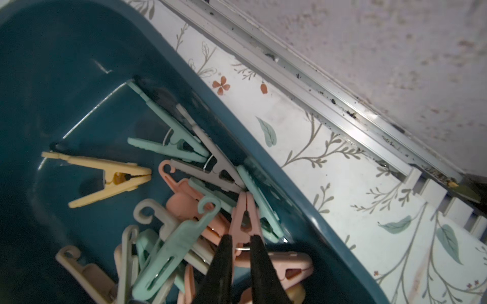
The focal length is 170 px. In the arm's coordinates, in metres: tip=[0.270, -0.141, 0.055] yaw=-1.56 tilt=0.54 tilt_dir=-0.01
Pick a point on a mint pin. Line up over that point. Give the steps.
Mint pin: at (261, 211)
Going straight down, the gripper lands at: (242, 236)
Gap right in the picture ≈ 0.013 m
Gap up in the picture ≈ 0.011 m
Picture right, in the arm's axes = (cos(yaw), sin(yaw)) = (cos(-1.56), sin(-1.56)) = (0.011, -1.000)
Picture up, in the arm's axes = (-sin(yaw), cos(yaw)) = (1.000, 0.011)
Move = gap right × picture right + gap up × picture up = 0.013 × (0.011, -1.000) + 0.011 × (1.000, 0.011) = (0.011, -0.013) m
Goal = tip + move = (0.270, -0.141) + (0.011, -0.013) = (0.281, -0.154) m
Length of the move = √(0.011² + (-0.013)²) = 0.017 m
Lined up already (within 0.02 m)? 0.017 < 0.02, so yes
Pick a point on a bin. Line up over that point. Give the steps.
Bin: at (79, 53)
Going straight down, the gripper lands at: (242, 236)
Gap right in the picture ≈ -0.099 m
Gap up in the picture ≈ 0.103 m
Picture right, in the arm's axes = (cos(yaw), sin(yaw)) = (cos(-1.56), sin(-1.56)) = (0.011, -1.000)
Picture up, in the arm's axes = (-sin(yaw), cos(yaw)) = (1.000, 0.011)
Move = gap right × picture right + gap up × picture up = -0.099 × (0.011, -1.000) + 0.103 × (1.000, 0.011) = (0.102, 0.100) m
Goal = tip + move = (0.270, -0.141) + (0.102, 0.100) = (0.372, -0.041) m
Length of the move = √(0.102² + 0.100²) = 0.143 m
Lined up already (within 0.02 m)? 0.143 ≥ 0.02, so no
